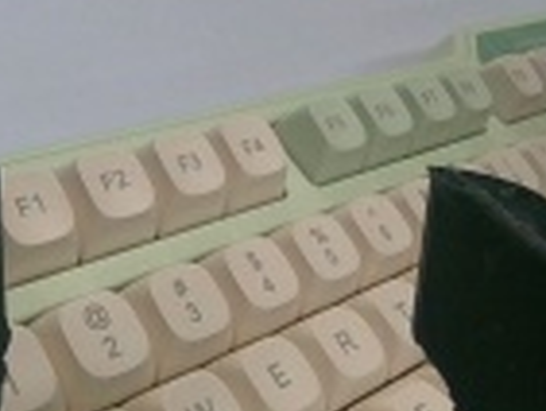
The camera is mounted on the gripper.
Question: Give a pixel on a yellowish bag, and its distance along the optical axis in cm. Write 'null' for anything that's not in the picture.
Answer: null

